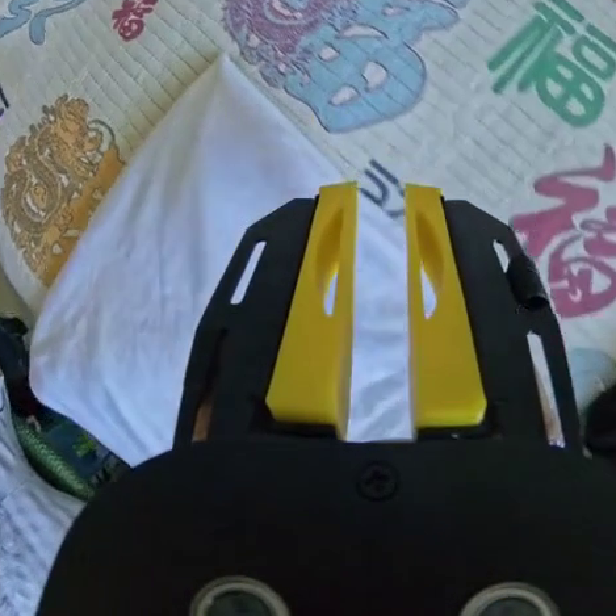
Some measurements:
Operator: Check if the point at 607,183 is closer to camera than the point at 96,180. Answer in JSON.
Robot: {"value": true}
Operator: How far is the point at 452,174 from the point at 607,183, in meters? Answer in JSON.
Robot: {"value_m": 0.116}
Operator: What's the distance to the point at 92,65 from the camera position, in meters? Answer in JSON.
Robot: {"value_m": 0.251}
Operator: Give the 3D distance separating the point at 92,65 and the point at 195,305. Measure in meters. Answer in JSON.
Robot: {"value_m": 0.226}
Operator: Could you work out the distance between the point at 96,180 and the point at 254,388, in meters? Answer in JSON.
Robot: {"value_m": 0.291}
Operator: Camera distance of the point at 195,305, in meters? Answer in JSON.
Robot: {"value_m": 0.275}
